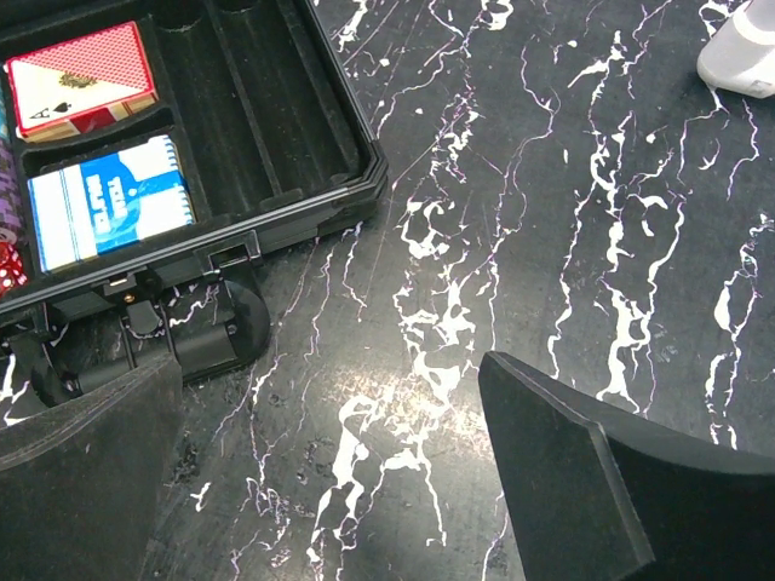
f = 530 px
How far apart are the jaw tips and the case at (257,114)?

257 mm.

